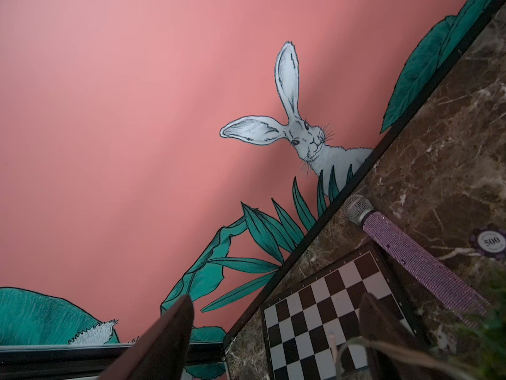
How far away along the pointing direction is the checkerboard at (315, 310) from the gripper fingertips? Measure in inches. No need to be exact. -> 7 inches.
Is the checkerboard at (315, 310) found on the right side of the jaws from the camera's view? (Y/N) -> Y.
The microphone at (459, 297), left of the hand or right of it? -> Right.
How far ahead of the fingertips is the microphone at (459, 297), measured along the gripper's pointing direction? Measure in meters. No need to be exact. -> 0.11 meters.
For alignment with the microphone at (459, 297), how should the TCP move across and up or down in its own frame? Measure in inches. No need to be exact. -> 9 inches right; 6 inches down.
